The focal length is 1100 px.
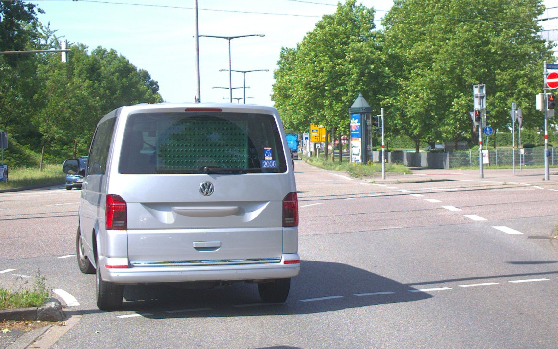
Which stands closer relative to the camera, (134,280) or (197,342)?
(197,342)

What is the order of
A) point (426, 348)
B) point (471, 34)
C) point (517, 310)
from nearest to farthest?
point (426, 348)
point (517, 310)
point (471, 34)

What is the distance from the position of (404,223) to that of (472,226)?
1.57 m

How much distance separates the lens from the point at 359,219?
2276 centimetres

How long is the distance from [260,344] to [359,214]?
15420 mm

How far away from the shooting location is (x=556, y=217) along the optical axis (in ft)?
72.7

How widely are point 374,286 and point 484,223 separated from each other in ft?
31.1

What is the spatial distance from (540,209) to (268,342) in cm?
1659

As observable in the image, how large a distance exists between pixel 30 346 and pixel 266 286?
2125 mm

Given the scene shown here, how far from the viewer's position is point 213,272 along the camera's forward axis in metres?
9.57

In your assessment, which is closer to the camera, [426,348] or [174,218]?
[426,348]

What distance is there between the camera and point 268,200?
31.8ft

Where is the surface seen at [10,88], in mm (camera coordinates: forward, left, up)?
(70180, 17141, 5442)

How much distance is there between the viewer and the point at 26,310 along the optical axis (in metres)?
9.67

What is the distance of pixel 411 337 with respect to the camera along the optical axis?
356 inches

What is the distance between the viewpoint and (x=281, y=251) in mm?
9722

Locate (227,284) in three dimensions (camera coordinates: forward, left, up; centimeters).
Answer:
(947, 44, -94)

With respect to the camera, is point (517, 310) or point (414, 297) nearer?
point (517, 310)

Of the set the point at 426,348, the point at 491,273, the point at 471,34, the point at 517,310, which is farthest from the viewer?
the point at 471,34

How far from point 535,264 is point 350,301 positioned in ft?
13.6

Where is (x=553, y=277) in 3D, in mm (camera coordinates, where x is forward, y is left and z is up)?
(13046, -3254, -1216)

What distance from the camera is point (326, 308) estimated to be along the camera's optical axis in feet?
35.0

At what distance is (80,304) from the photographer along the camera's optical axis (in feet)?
36.3
